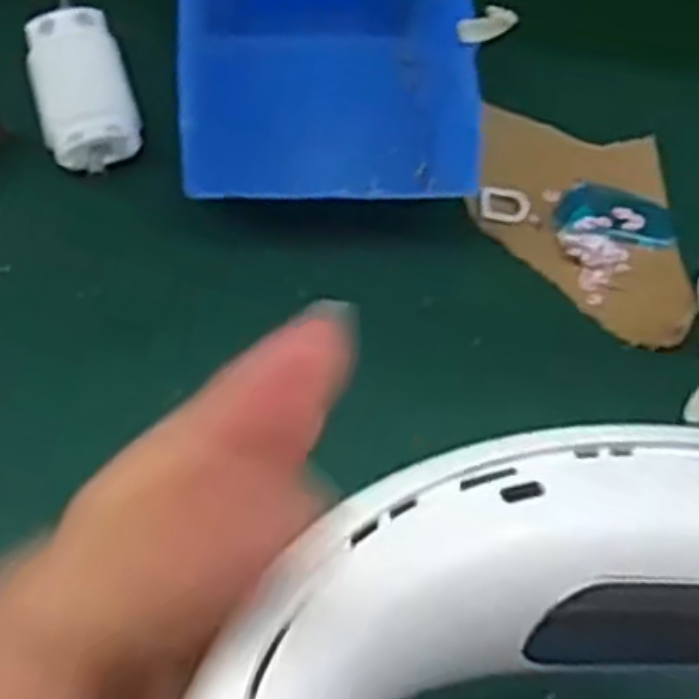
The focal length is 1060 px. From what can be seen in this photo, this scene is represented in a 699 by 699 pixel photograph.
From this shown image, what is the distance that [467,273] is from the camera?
1.498 feet

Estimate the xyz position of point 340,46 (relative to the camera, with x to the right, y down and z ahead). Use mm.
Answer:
(-4, -140, 476)

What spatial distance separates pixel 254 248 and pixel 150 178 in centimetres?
5.5

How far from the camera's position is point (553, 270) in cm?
45.7

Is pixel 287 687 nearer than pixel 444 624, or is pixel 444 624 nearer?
pixel 287 687

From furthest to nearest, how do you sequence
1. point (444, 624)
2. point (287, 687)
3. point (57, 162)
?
point (57, 162) > point (444, 624) > point (287, 687)

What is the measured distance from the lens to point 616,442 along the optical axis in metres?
0.217

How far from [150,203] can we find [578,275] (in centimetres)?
18.7

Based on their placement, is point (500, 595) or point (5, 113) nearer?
point (500, 595)

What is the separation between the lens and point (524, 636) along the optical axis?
0.665ft

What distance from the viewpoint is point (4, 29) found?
488 millimetres

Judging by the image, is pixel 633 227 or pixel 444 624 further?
pixel 633 227

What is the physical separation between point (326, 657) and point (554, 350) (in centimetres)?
28.9

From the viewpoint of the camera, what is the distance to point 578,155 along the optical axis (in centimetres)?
49.1

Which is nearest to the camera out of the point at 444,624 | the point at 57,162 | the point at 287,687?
the point at 287,687

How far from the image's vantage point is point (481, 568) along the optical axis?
0.646ft

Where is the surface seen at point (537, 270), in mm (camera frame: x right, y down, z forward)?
(81, -35, 457)

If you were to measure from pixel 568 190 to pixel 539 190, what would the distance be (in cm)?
1.4

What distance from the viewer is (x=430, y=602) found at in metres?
0.191

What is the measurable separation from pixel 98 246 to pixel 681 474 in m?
0.292

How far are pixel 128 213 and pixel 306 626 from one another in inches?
12.15

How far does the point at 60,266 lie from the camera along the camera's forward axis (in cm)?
43.9

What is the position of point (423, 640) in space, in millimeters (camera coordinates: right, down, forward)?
(13, 50, 191)
